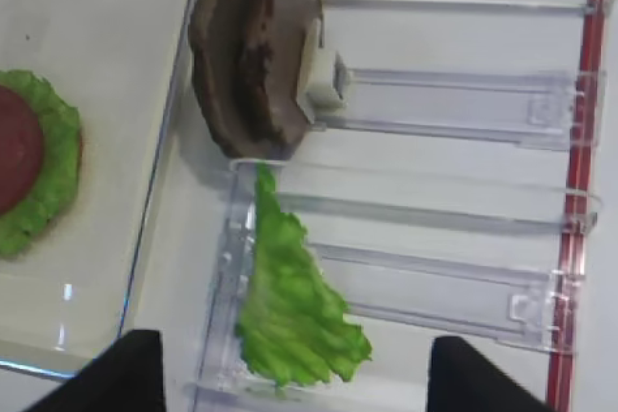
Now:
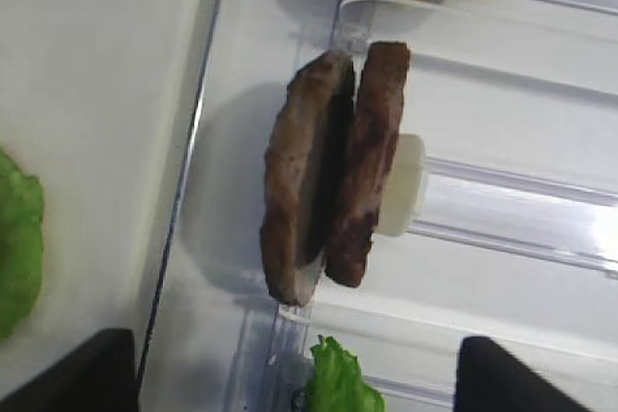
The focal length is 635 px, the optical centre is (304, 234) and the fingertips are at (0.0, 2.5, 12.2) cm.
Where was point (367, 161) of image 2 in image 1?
[254, 8]
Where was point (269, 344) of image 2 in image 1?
[242, 226]
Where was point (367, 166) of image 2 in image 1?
[254, 11]
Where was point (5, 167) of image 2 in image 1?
[56, 102]
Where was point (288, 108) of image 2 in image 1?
out of view
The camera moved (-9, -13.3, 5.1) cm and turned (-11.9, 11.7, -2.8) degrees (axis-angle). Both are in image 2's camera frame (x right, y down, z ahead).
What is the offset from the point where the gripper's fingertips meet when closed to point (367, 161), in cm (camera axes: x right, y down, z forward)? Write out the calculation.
In image 1: (254, 8)
Lens distortion: small
Corrected for the turn = (254, 8) rotated by (11.9, -11.7, 2.8) degrees = (123, -174)
Disparity in y = -174 - 161 = -335 px
Pixels from centre = -174 - 234 = -408 px
Depth = (focal length * move down - pixels from centre * move ahead) / disparity = (635 * (-13.3) - (-408) * 5.1) / (-335) = (-8445.5 - (-2080.8)) / (-335) = -6364.7 / (-335) = 19.0 cm
Right of the camera = (x - centre x) * depth / focal length = (367 - 304) * 19.0 / 635 = 1.9 cm
Down from the camera = (y - centre y) * depth / focal length = (161 - 234) * 19.0 / 635 = -2.2 cm
From the fingertips = (right, down, depth) - fingertips = (1.9, -2.2, 19.0) - (0.0, 2.5, 12.2) = (1.9, -4.7, 6.8) cm
If I closed now, would that point be between the fingertips? no
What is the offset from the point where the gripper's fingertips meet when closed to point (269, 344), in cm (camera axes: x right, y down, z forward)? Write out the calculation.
In image 1: (242, 226)
Lens distortion: small
Corrected for the turn = (242, 226) rotated by (11.9, -11.7, 2.8) degrees = (107, 82)
Disparity in y = 82 - 344 = -262 px
Pixels from centre = 82 - 234 = -152 px
Depth = (focal length * move down - pixels from centre * move ahead) / disparity = (635 * (-13.3) - (-152) * 5.1) / (-262) = (-8445.5 - (-775.2)) / (-262) = -7670.3 / (-262) = 29.3 cm
Right of the camera = (x - centre x) * depth / focal length = (269 - 304) * 29.3 / 635 = -1.6 cm
Down from the camera = (y - centre y) * depth / focal length = (344 - 234) * 29.3 / 635 = 5.1 cm
From the fingertips = (right, down, depth) - fingertips = (-1.6, 5.1, 29.3) - (0.0, 2.5, 12.2) = (-1.6, 2.6, 17.1) cm
If I closed now, would that point be between the fingertips? no
